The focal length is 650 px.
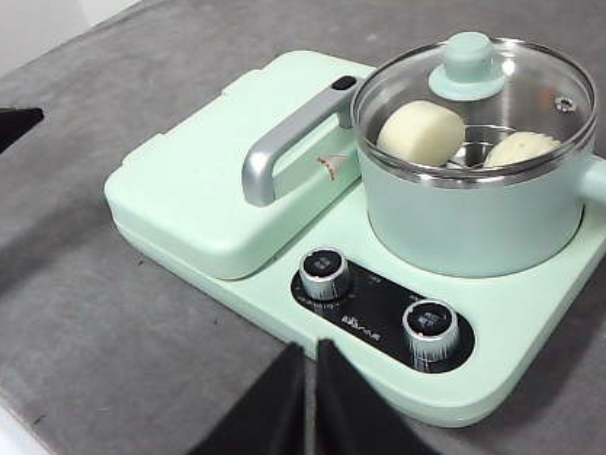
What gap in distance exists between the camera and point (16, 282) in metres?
0.60

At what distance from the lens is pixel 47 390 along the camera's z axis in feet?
1.65

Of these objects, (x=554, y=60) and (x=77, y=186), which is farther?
(x=77, y=186)

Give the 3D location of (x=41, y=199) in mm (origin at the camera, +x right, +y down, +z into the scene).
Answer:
(-271, -29, 683)

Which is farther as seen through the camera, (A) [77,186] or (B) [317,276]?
(A) [77,186]

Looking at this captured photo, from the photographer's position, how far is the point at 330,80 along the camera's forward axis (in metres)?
0.58

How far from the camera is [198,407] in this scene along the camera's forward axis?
465 millimetres

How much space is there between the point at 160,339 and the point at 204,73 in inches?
16.39

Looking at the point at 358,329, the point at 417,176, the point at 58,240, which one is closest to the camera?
the point at 417,176

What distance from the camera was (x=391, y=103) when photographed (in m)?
0.47

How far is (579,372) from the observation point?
43.1cm

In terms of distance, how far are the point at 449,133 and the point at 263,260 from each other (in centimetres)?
16.1

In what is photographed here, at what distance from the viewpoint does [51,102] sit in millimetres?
833

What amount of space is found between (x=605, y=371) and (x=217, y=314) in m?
0.28

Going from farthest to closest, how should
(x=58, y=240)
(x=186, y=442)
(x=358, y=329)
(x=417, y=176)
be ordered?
(x=58, y=240) → (x=186, y=442) → (x=358, y=329) → (x=417, y=176)

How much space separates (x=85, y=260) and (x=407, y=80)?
334mm

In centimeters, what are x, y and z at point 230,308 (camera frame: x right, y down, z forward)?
(-5.8, 6.5, 52.6)

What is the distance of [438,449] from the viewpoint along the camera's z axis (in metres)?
0.41

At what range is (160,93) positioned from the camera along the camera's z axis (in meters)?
0.80

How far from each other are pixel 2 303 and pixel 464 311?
15.79 inches

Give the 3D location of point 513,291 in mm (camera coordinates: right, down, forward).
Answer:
(135, 41, 420)

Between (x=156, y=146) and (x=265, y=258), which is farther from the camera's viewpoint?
(x=156, y=146)

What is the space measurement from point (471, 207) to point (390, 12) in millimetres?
536
